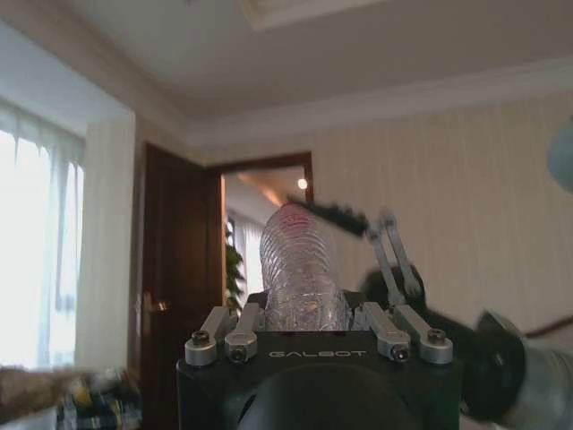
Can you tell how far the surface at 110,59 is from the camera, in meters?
2.195
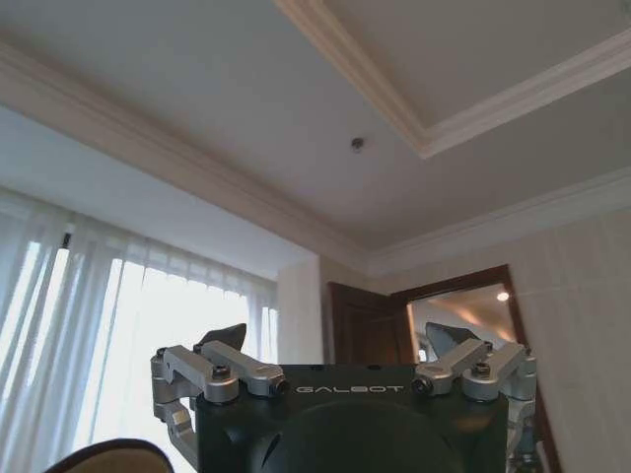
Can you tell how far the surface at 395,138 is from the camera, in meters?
2.078
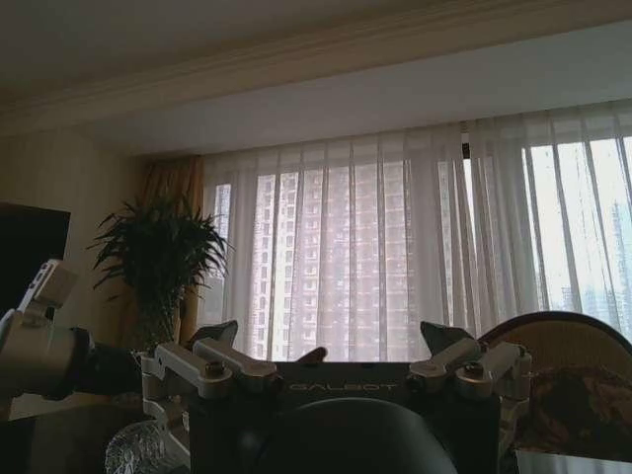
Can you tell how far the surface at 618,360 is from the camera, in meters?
1.517
